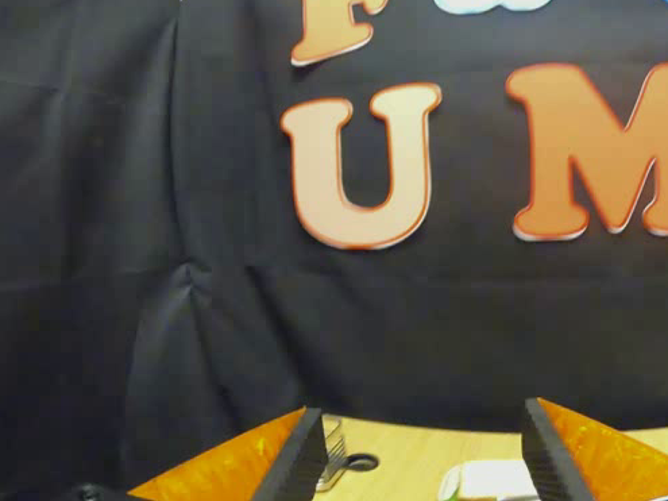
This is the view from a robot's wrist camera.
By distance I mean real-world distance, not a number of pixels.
Estimate the distance that separates the spot at <425, 330> and the spot at <529, 442>.
approximately 663 millimeters
Which one's nearer, the spot at <611, 124> or the spot at <529, 442>?
the spot at <529, 442>
Distance from camera: which is greater, the spot at <114, 427> or the spot at <151, 295>?
the spot at <151, 295>
